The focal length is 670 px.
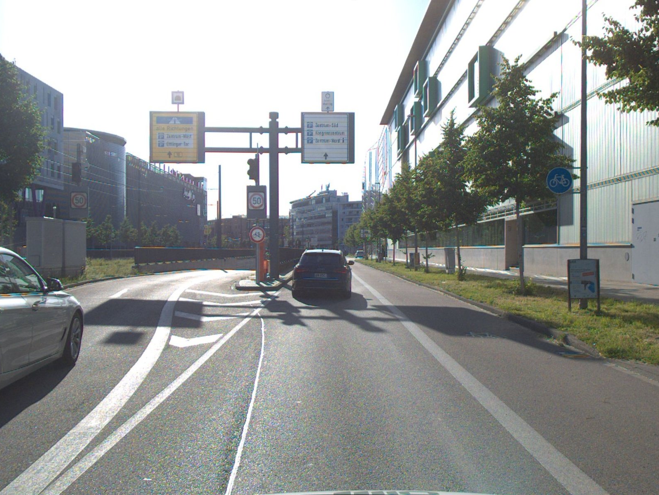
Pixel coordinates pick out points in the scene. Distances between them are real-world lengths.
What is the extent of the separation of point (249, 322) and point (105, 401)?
7033 mm

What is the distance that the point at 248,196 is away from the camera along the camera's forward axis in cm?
2524

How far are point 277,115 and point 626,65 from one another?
23452 millimetres

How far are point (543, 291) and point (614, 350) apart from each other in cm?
1129

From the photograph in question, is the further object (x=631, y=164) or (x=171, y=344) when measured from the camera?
(x=631, y=164)

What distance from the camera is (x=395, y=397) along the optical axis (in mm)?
6891

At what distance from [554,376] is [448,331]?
4.33 meters

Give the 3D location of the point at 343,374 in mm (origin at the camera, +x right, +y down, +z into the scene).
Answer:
(173, 1483, 8182)

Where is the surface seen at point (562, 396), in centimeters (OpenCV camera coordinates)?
(251, 153, 710)

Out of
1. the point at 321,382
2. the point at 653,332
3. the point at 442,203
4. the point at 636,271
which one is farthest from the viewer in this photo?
the point at 442,203

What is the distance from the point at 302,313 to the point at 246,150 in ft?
58.9

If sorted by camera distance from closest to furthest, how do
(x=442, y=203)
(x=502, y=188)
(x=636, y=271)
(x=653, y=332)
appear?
(x=653, y=332)
(x=502, y=188)
(x=636, y=271)
(x=442, y=203)

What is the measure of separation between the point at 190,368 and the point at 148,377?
2.03ft

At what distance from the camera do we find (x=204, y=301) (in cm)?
1814

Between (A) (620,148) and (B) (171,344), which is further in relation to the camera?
(A) (620,148)

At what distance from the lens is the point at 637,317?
1324 cm

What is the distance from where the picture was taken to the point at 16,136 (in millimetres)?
20188

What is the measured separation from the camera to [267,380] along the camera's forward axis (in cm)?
785

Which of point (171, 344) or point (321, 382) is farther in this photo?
point (171, 344)

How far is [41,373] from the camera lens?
753 centimetres

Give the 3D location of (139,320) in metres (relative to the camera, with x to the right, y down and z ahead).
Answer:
(-3.79, 1.39, 13.40)

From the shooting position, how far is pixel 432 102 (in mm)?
67091

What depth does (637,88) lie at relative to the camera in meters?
9.32
